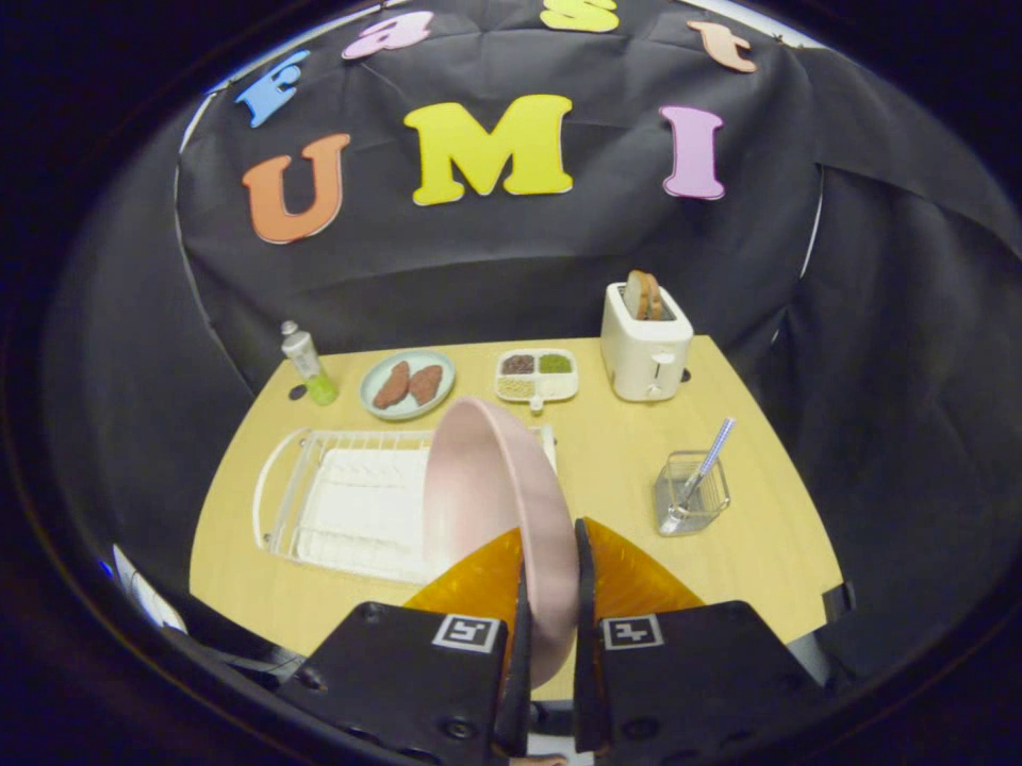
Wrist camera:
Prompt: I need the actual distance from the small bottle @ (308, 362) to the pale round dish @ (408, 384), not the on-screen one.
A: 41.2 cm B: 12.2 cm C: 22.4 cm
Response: C

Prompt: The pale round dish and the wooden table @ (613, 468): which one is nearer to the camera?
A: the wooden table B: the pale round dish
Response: A

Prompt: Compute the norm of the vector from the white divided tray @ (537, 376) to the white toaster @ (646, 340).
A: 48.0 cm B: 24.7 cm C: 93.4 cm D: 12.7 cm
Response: B

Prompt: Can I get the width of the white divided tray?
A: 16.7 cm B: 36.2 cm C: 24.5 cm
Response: A

